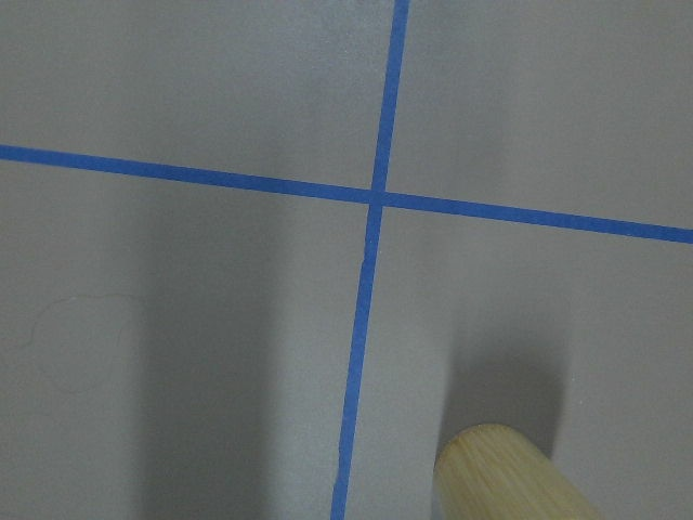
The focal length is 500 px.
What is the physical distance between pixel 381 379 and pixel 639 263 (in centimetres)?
20.2

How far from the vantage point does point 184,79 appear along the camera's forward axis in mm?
346

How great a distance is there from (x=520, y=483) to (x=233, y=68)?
1.034 ft

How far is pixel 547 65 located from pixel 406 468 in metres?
0.30

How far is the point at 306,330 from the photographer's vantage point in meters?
0.35

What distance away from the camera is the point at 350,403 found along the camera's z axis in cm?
35.6

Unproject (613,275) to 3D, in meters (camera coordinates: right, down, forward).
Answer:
(0.190, 0.012, 0.357)

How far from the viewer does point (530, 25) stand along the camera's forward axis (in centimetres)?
35.0

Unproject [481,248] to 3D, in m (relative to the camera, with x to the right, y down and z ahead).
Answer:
(0.095, -0.007, 0.355)

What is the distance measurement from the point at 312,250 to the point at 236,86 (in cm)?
12.6

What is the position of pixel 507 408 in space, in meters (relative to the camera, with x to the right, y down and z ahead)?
(0.114, 0.108, 0.359)

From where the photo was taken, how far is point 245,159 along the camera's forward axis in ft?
1.15

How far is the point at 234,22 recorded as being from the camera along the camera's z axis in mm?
346

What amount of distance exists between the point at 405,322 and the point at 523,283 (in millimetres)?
88

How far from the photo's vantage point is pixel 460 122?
13.84 inches

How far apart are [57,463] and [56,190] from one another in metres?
0.19

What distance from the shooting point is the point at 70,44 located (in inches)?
13.54

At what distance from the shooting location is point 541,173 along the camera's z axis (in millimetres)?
354
